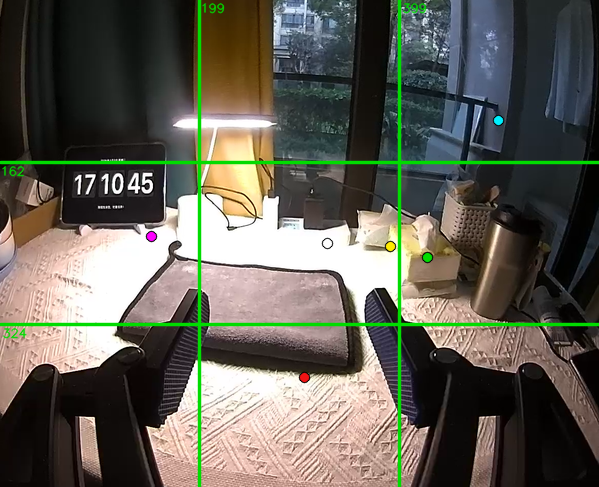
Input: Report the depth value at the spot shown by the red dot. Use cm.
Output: 34.3 cm.
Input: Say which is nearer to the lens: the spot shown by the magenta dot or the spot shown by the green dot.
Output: The spot shown by the green dot.
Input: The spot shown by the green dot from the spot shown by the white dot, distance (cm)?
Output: 22.7 cm.
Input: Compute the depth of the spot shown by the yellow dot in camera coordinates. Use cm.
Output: 58.1 cm.
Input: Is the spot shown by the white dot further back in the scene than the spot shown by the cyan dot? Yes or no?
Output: No.
